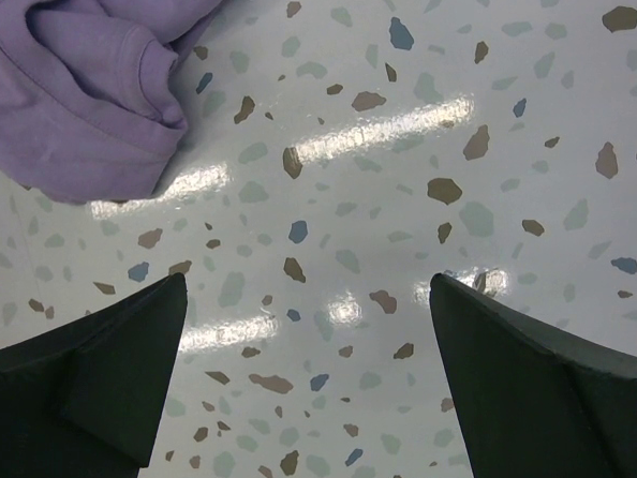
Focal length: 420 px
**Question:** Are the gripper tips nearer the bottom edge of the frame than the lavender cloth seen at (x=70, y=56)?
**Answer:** yes

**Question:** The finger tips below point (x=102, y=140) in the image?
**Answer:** yes

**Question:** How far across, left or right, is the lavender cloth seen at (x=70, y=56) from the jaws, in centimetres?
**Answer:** 12.8 cm left

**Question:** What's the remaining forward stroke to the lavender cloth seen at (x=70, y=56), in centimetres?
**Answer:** 13.5 cm

